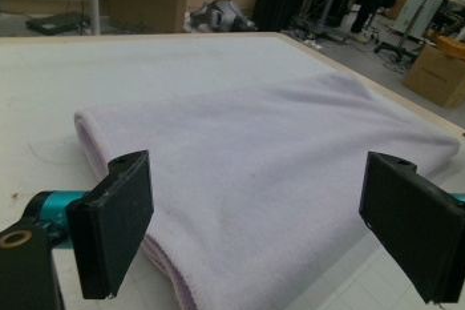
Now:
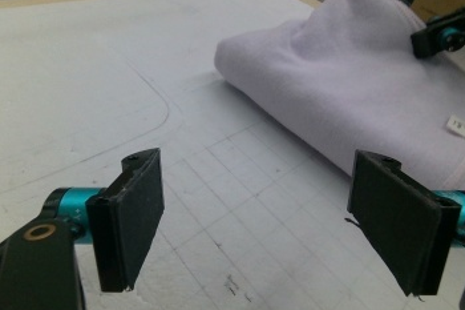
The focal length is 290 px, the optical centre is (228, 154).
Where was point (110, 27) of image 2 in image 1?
[153, 61]
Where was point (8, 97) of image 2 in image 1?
[80, 103]
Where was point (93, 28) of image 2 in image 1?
[140, 61]
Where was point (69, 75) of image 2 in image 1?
[123, 92]
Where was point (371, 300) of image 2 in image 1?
[344, 261]
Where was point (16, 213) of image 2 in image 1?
[89, 176]
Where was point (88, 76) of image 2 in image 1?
[137, 94]
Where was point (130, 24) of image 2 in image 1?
[168, 60]
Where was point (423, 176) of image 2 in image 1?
hidden
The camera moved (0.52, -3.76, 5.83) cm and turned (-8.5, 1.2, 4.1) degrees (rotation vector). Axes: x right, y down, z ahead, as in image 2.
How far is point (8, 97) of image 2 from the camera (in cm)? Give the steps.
Match in image 1: (80, 103)
Lens distortion: small
Without the rotation = (80, 103) rotated by (8.5, -1.2, -4.1) degrees = (62, 68)
Disparity in x = 62 - 8 = 54 px
Pixels from centre = 62 - 228 = -166 px
Depth = (focal length × move right - pixels from centre × move ahead) / disparity = (290 × 0.52 - (-166) × 5.83) / 54 = (150.8 - (-967.78)) / 54 = 1118.58 / 54 = 20.7 cm
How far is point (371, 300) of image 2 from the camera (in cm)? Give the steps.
Match in image 1: (344, 261)
Lens distortion: small
Without the rotation = (344, 261) rotated by (8.5, -1.2, -4.1) degrees = (338, 206)
Disparity in y = 206 - 300 = -94 px
Pixels from centre = 206 - 154 = 52 px
Depth = (focal length × move down - pixels from centre × move ahead) / disparity = (290 × (-3.76) - 52 × 5.83) / (-94) = (-1090.4 - 303.16) / (-94) = -1393.56 / (-94) = 14.8 cm
